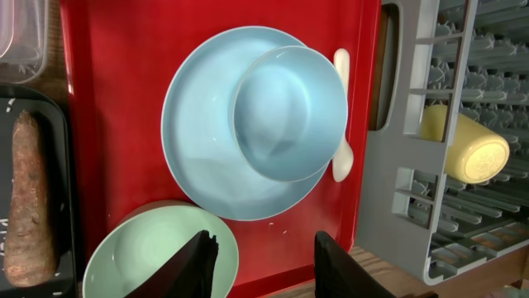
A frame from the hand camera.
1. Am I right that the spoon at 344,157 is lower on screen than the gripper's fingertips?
no
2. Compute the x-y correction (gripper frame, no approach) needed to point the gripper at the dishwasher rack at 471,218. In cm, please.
26.6 to the right, 15.8 down
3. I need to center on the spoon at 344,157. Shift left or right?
right
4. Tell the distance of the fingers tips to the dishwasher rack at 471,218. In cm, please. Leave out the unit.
36.6
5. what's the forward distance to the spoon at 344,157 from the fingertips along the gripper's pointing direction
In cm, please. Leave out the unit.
21.9
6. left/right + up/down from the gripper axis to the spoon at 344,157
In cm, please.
9.7 to the right, 8.1 down
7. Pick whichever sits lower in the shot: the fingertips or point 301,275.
point 301,275
